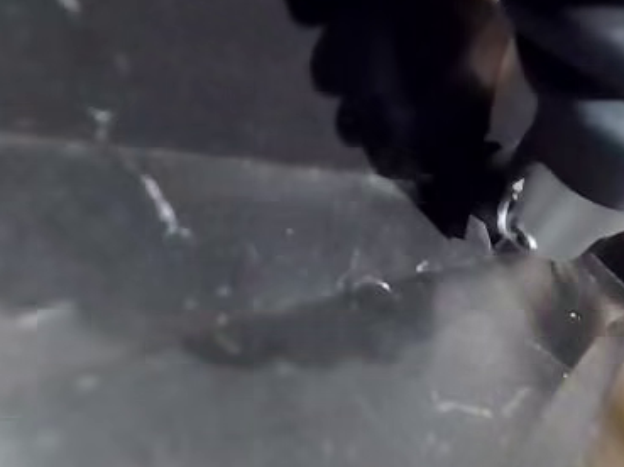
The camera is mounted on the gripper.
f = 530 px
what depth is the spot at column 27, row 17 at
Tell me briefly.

Estimated at 3.4 inches.

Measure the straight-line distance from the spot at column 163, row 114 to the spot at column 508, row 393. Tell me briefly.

Best guess: 3.8 inches.

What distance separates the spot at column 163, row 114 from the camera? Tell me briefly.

Roughly 4.1 inches.

